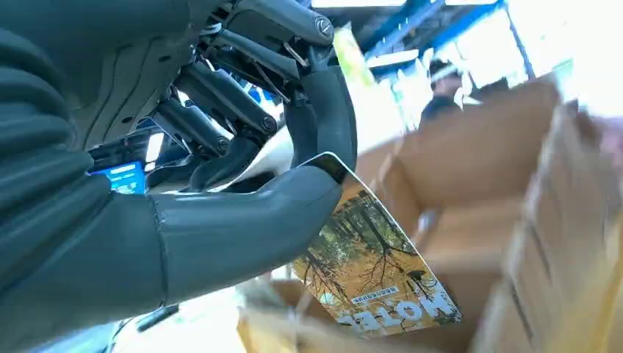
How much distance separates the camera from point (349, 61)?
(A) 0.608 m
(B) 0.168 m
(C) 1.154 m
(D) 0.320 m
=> (A) 0.608 m
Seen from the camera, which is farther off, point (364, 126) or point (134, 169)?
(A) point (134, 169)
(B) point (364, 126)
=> (A) point (134, 169)
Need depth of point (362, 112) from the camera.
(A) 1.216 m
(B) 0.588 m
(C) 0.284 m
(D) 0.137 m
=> (B) 0.588 m
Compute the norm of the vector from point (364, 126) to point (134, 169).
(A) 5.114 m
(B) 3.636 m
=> (A) 5.114 m
